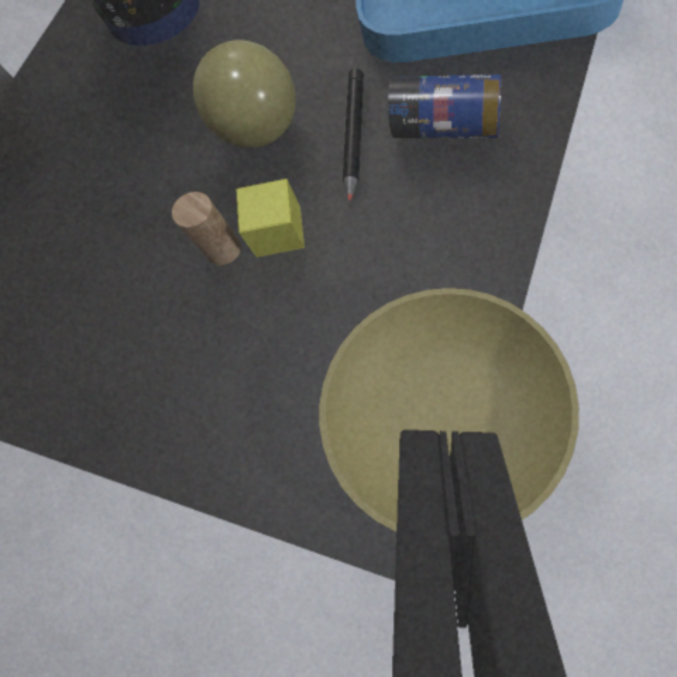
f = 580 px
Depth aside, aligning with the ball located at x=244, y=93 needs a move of 4 in to the left and 3 in up.
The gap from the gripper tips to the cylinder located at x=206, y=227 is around 9 in.
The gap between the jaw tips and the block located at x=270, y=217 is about 9 in.
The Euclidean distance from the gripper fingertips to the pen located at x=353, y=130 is 11 in.
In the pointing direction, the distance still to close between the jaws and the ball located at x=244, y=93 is 9 in.
